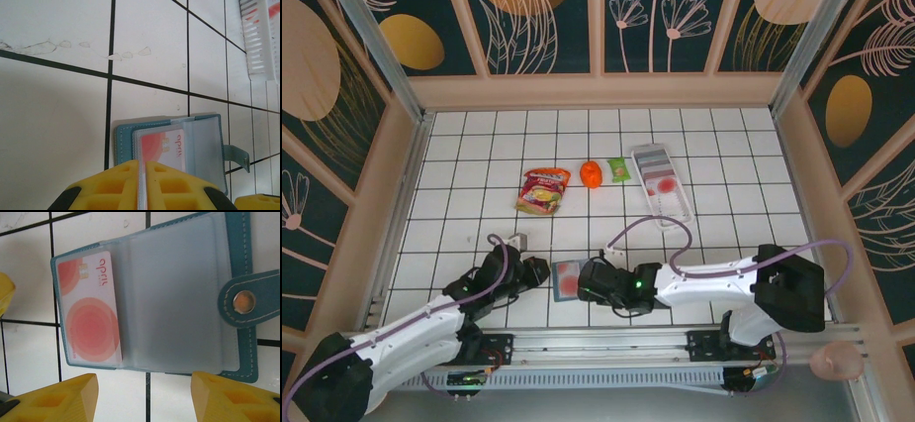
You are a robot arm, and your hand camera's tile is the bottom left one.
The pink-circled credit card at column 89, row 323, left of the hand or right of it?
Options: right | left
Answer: left
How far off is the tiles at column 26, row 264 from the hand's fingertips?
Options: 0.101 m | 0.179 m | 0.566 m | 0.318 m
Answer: 0.179 m
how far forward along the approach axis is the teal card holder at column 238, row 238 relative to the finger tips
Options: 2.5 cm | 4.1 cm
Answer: 4.1 cm
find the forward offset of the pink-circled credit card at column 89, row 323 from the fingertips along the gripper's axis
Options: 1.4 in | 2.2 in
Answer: 2.2 in
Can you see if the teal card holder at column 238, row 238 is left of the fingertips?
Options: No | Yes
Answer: No
